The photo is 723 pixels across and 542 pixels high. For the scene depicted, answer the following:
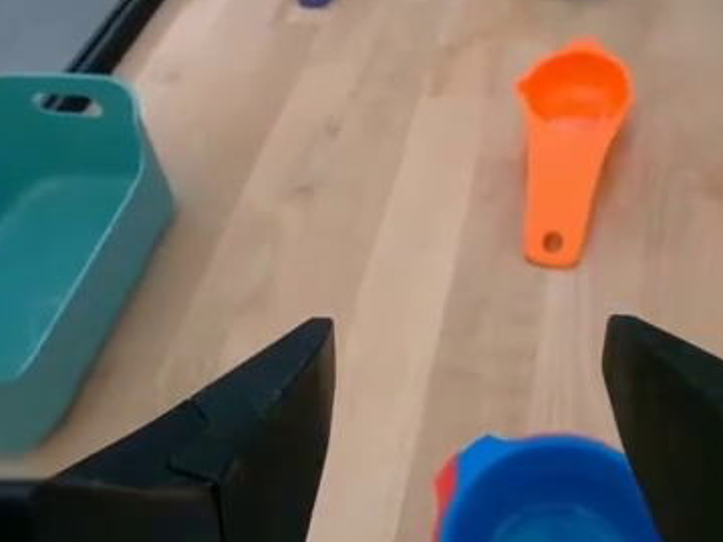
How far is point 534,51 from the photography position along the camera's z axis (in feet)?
1.38

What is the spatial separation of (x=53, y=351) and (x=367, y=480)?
0.521ft

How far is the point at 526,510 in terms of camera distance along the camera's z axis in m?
0.24

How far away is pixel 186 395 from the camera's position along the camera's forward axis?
0.34m

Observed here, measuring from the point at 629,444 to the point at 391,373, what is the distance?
0.22 m

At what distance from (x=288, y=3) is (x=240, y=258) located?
0.822 feet

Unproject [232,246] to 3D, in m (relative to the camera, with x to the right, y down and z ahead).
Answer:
(-0.074, -0.014, 0.388)

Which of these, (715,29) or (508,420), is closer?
(508,420)

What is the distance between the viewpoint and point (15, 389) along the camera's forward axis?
30.2 cm

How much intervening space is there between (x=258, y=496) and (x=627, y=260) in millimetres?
287

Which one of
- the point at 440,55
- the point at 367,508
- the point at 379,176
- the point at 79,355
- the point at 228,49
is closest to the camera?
the point at 367,508

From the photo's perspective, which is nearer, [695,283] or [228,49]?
[695,283]

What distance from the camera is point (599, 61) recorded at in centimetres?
35.6

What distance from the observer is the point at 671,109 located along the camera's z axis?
36.5 cm

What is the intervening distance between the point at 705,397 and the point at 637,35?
0.40m

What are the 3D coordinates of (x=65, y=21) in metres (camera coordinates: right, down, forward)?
(-1.057, -0.897, 2.382)

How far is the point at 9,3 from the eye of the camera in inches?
100.73

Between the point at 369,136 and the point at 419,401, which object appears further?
the point at 369,136

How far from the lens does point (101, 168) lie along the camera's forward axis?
0.43 metres

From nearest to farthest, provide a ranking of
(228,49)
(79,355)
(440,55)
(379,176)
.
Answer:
(79,355), (379,176), (440,55), (228,49)

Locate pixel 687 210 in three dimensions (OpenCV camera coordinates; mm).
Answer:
(170, -31, 325)

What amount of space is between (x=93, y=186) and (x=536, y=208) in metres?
0.28

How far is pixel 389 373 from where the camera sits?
317 millimetres
